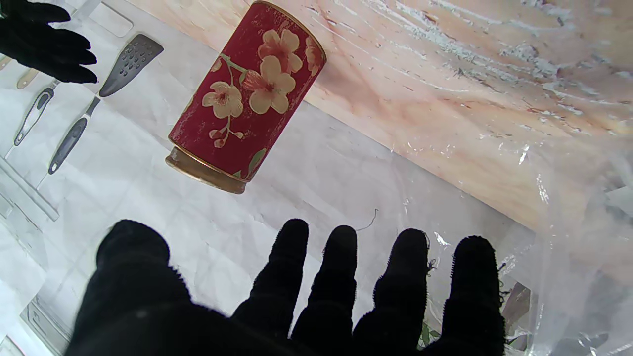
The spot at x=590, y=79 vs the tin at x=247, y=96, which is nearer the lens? spot at x=590, y=79
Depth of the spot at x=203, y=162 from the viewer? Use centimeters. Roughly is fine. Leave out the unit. 27
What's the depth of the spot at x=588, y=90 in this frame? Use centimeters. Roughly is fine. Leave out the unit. 15
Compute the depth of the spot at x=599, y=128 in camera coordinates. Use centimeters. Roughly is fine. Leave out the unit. 17
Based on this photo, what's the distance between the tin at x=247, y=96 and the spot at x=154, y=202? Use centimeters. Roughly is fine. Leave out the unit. 38
